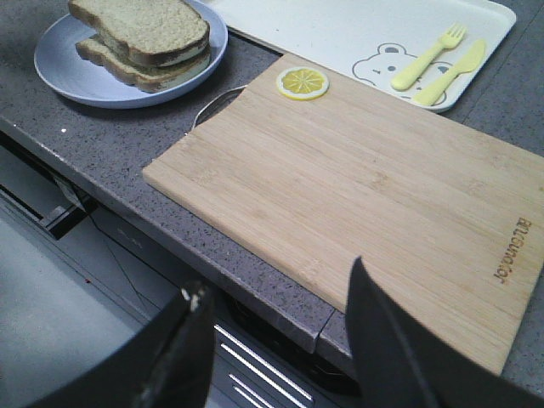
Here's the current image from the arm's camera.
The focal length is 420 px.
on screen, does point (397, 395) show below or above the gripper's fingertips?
Below.

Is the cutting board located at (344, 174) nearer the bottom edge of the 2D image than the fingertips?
No.

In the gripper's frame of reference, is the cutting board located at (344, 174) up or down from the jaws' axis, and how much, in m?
Down: 0.048 metres.

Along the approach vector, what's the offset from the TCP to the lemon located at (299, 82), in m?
Around 0.379 metres.

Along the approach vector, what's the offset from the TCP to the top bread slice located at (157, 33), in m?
Around 0.396 metres.

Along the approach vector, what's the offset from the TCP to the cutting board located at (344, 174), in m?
Around 0.271 metres.

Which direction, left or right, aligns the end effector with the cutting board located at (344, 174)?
Right.

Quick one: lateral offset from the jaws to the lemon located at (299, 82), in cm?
Right: 2.7 centimetres.

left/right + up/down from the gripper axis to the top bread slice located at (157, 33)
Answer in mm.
Left: 129 millimetres; up: 74 millimetres.

